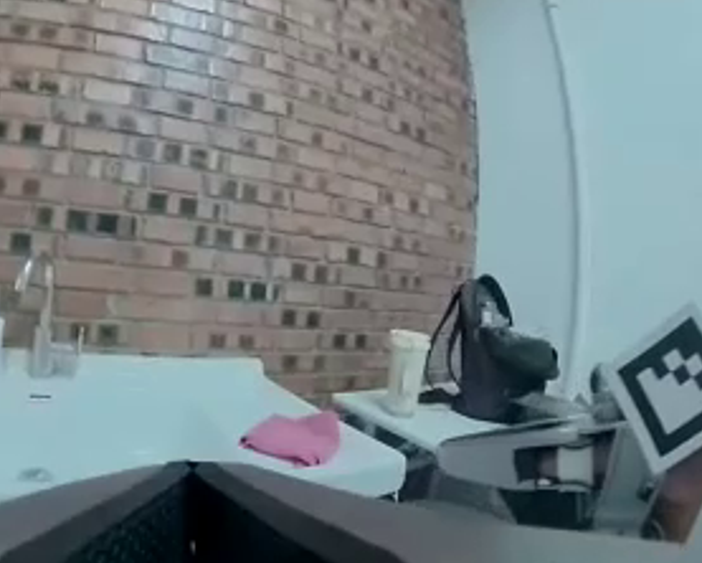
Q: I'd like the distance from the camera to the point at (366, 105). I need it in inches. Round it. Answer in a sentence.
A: Relative to the camera, the point at (366, 105) sits at a depth of 46in.
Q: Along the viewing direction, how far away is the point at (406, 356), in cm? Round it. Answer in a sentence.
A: Seen from the camera, the point at (406, 356) lies at a depth of 90cm.
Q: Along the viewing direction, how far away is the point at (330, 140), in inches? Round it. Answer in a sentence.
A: The point at (330, 140) has a depth from the camera of 42in.
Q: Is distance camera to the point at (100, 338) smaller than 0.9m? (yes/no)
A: Yes.
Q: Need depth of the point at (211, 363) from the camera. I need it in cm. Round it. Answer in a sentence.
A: The point at (211, 363) appears at a camera distance of 84cm.
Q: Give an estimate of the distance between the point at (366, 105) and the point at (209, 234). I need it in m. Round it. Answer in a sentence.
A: The direct distance between the point at (366, 105) and the point at (209, 234) works out to 0.65m.
